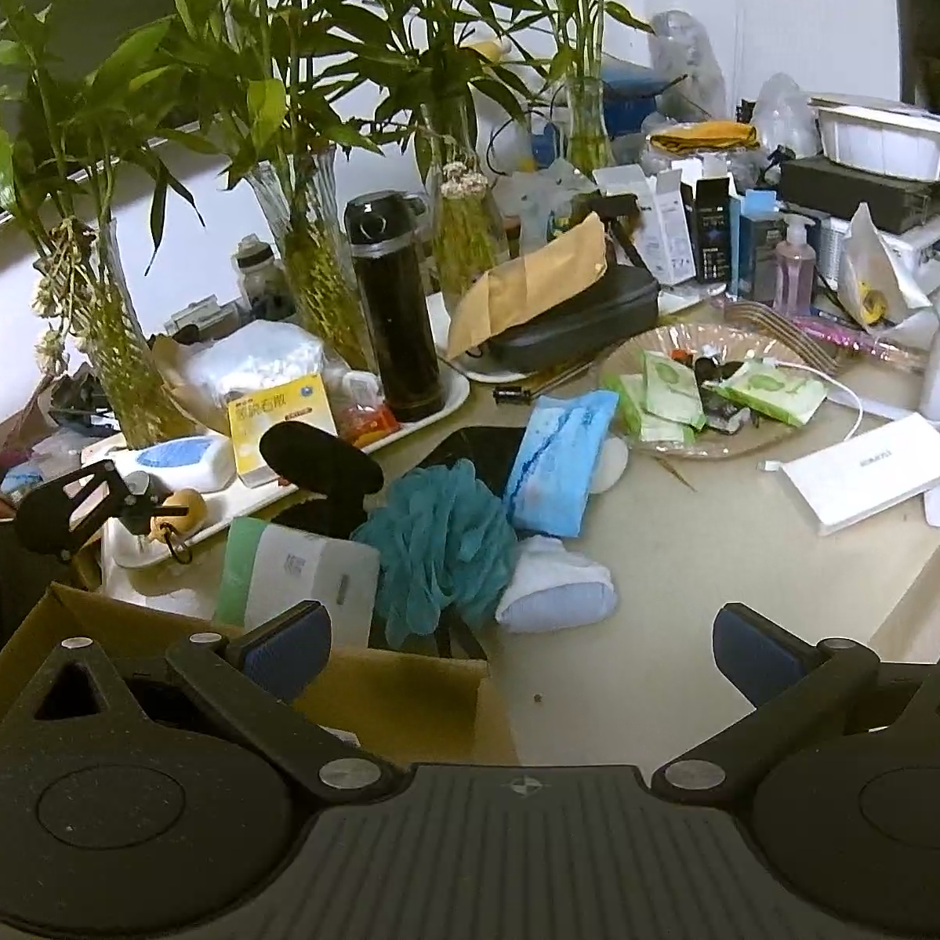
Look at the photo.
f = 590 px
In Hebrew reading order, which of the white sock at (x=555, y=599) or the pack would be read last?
the pack
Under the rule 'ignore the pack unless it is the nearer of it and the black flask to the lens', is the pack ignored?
no
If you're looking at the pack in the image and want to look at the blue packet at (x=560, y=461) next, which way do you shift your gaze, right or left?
right
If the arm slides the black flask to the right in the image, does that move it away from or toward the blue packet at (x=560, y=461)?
toward
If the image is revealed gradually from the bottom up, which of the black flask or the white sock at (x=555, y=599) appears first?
the white sock
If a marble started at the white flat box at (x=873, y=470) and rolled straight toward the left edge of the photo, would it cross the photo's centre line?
yes
